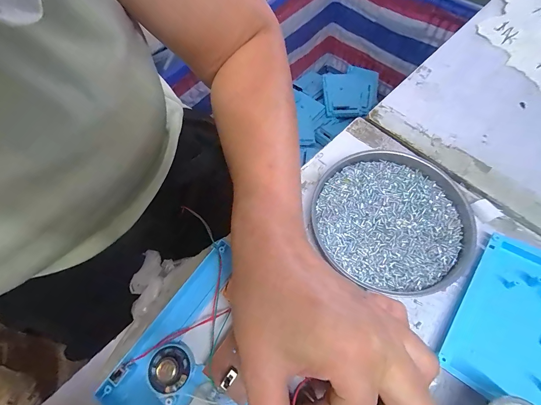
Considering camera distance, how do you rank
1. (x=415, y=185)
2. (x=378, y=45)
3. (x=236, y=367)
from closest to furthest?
(x=236, y=367)
(x=415, y=185)
(x=378, y=45)

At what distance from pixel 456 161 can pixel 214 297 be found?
0.887 ft

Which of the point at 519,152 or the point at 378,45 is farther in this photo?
the point at 378,45

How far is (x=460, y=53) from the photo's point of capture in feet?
1.15

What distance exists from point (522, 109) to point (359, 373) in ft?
1.16

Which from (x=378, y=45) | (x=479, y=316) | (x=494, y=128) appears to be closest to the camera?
(x=479, y=316)

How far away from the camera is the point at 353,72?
41.17 inches

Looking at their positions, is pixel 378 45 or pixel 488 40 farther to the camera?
pixel 378 45

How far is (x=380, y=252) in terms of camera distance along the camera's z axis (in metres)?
0.25

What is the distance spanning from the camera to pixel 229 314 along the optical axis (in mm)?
209

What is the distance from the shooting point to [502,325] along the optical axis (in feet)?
0.74

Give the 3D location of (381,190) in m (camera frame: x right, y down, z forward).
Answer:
(0.107, -0.012, 0.270)

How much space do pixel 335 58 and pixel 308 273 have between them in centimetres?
125.2

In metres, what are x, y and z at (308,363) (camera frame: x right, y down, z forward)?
(0.018, 0.077, 0.133)

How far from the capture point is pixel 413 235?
0.26m

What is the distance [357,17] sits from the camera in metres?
1.00

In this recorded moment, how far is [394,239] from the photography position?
10.18 inches

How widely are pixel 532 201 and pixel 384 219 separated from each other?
0.467 feet

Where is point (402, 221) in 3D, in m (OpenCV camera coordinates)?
(0.124, 0.018, 0.262)

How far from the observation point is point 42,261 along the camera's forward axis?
0.22 metres

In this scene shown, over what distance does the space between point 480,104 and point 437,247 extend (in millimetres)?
188

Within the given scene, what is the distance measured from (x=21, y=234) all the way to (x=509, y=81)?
0.49m

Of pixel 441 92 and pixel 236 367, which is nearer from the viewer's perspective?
pixel 236 367
